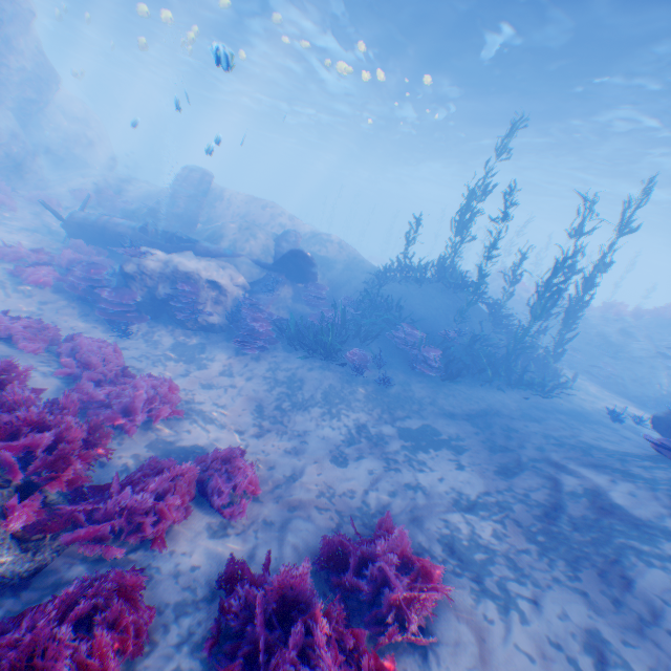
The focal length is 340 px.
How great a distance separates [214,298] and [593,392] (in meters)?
15.2

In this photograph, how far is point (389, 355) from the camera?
474 inches

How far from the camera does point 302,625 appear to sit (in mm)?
3043

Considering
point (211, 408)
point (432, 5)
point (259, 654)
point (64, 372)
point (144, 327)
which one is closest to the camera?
point (259, 654)

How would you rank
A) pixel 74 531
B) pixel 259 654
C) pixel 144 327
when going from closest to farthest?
pixel 259 654
pixel 74 531
pixel 144 327

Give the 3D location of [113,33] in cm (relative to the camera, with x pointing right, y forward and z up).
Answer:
(-1948, 2947, 2657)

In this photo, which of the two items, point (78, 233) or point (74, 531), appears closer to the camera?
point (74, 531)

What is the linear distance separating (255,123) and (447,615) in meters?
58.2

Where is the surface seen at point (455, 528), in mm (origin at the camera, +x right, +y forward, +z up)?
(1888, 5277, -3043)

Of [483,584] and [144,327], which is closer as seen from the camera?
[483,584]

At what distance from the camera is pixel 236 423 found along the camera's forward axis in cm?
812

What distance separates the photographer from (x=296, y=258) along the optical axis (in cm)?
1334

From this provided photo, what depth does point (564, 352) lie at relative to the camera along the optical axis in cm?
1709

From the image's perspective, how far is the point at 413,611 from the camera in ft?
12.1

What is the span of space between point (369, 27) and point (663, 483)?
21649 mm

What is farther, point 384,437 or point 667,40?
point 667,40

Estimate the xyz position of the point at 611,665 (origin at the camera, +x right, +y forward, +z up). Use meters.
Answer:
(2.76, 3.36, -3.30)

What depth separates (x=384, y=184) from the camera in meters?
69.8

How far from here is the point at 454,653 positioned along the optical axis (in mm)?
3545

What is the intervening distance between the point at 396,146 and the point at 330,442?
3872 centimetres

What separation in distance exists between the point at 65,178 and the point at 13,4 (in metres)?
8.94

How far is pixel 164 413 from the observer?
655cm

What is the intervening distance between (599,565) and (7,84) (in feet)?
92.4
